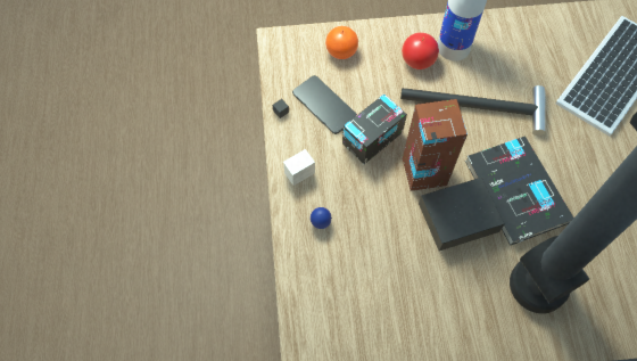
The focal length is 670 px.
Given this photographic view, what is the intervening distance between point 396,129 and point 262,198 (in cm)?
86.2

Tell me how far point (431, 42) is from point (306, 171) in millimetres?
397

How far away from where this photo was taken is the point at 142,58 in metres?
2.383

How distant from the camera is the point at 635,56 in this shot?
58.60 inches

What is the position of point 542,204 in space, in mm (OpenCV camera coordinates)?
(440, 47, 1328)

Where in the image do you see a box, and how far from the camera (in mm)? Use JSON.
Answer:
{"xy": [373, 129], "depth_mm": 1339}

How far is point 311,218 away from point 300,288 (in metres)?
0.136

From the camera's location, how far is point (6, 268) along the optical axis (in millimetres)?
2048

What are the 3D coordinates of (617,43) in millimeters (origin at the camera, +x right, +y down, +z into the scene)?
(674, -308, 1507)

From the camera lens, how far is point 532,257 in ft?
3.847

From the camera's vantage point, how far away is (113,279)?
2.033 metres

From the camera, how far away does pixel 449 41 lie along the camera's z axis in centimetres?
145.0

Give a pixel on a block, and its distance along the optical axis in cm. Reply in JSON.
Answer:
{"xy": [299, 167], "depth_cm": 132.9}

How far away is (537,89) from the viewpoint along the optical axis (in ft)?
4.727

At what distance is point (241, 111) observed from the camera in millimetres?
2289

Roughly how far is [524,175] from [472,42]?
0.326 meters

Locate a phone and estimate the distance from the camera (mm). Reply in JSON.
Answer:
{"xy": [324, 104], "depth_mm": 1444}
